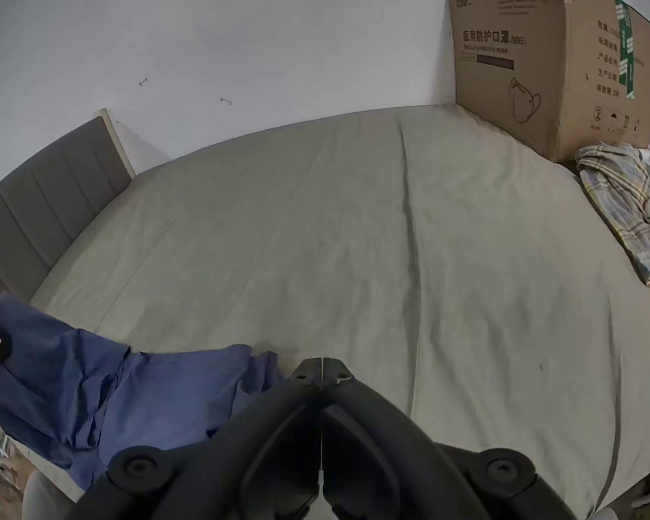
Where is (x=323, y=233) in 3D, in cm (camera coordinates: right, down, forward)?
(-0.2, -3.8, 38.4)

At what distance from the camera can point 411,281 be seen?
0.292 m

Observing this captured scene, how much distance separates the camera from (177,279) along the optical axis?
1.225 feet

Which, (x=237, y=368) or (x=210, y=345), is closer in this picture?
(x=237, y=368)

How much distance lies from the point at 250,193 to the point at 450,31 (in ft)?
3.208

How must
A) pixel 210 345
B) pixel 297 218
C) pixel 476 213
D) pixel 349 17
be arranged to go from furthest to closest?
pixel 349 17, pixel 297 218, pixel 476 213, pixel 210 345

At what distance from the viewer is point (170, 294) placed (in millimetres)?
350

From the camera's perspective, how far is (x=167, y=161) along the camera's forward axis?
101.9cm

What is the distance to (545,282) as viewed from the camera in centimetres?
24.5

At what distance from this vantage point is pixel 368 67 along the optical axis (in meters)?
0.801

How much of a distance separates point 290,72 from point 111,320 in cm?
95.4

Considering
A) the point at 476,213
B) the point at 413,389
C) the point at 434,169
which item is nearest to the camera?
the point at 413,389

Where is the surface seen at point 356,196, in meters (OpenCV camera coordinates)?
(0.054, -0.109, 0.442)

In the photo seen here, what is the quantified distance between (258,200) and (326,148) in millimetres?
261

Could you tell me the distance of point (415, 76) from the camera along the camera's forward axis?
816 millimetres

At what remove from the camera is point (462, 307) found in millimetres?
253

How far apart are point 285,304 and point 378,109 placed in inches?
35.69

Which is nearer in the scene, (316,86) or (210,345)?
(210,345)

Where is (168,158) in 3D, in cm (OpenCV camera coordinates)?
(-71.9, -45.7, 101.3)

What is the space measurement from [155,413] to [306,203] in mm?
385

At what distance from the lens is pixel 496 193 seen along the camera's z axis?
0.383 metres

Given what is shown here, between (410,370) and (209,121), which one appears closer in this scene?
(410,370)

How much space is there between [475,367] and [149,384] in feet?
1.109
